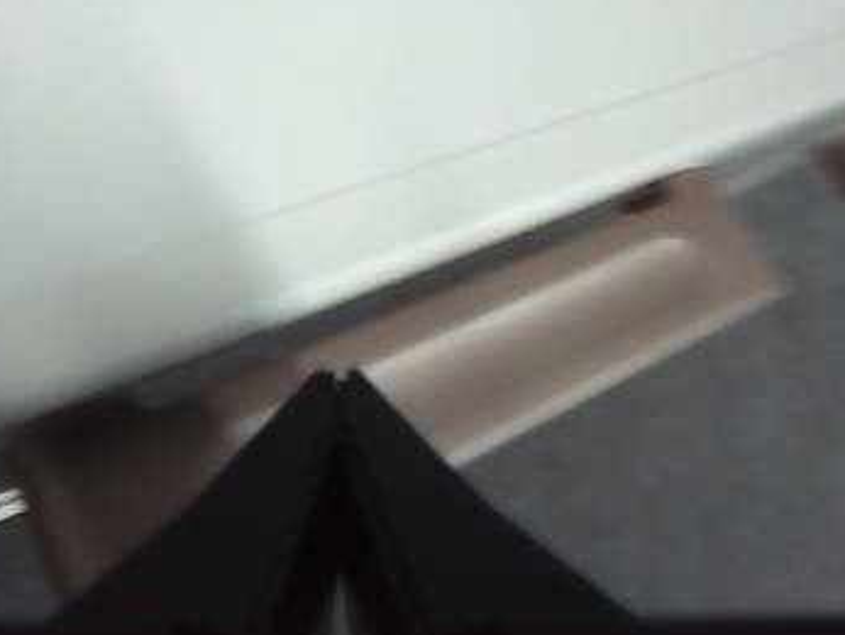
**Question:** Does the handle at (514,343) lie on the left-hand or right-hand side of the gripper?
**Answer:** right

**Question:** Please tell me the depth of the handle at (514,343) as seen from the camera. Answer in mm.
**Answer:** 170 mm

